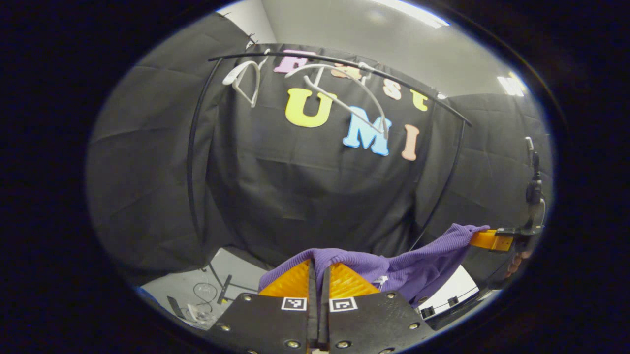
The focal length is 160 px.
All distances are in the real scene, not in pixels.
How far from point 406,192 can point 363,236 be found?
0.419 meters

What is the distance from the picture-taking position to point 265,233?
89.7 centimetres

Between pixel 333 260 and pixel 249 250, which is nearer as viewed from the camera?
pixel 333 260

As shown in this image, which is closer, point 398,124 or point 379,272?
point 379,272

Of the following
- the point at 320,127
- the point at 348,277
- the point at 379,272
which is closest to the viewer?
the point at 348,277

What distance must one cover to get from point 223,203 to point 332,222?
27.07 inches

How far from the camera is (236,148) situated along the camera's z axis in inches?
32.07

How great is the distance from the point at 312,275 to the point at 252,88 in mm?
1103

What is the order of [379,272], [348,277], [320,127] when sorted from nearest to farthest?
[348,277] → [379,272] → [320,127]

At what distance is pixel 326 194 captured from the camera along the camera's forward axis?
0.856 meters

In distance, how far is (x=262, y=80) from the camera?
0.790 metres

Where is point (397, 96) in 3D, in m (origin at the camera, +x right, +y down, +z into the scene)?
(0.564, -0.645, 0.819)

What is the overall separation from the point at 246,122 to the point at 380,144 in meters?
0.788

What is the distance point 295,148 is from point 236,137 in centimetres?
36.2

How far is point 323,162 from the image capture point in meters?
0.830

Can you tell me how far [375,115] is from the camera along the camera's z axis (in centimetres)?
83.9

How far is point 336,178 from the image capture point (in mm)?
843

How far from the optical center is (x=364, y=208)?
2.865 feet

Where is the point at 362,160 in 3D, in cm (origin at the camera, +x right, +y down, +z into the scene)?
(25.9, -12.3, 82.7)

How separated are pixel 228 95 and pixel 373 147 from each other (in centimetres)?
96.6

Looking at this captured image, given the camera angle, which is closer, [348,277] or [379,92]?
[348,277]

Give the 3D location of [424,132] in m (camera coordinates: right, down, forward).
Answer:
(0.732, -0.358, 0.827)

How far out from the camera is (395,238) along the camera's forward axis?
0.966 m
